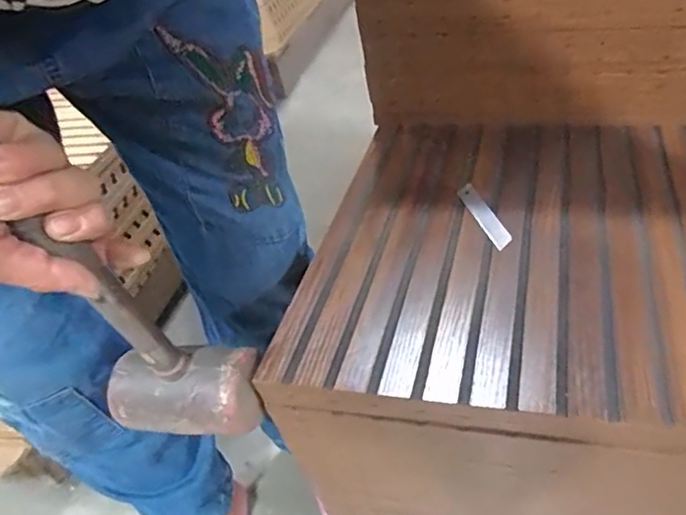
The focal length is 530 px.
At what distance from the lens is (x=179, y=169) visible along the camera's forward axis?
18.53 inches

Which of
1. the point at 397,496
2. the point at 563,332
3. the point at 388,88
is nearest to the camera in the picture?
the point at 563,332

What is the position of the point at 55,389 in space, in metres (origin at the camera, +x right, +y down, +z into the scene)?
(-0.231, 0.110, 0.474)

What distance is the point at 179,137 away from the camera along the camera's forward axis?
0.456 m

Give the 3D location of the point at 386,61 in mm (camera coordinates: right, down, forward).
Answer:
(51, -209, 575)

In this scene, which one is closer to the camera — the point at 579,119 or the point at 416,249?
the point at 416,249

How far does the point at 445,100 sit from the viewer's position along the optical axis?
587mm

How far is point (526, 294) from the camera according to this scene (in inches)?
15.58

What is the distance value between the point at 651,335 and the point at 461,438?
0.169m

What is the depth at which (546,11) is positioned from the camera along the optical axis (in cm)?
50.2

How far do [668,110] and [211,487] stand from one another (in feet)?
2.204

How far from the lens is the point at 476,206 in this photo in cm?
48.8

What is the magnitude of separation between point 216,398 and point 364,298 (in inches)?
5.21

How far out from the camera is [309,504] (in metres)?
0.739

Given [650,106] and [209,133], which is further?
[650,106]

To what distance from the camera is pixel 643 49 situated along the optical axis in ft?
1.605

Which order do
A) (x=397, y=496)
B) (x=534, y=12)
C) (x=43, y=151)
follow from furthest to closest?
(x=534, y=12) > (x=397, y=496) > (x=43, y=151)

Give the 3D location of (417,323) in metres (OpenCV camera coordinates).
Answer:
(0.059, 0.051, 0.397)

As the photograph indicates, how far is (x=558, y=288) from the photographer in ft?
1.281

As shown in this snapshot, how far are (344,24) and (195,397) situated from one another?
1.706 m

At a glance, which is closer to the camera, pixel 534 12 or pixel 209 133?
pixel 209 133

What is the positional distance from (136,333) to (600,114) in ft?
1.603

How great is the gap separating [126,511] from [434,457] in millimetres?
566
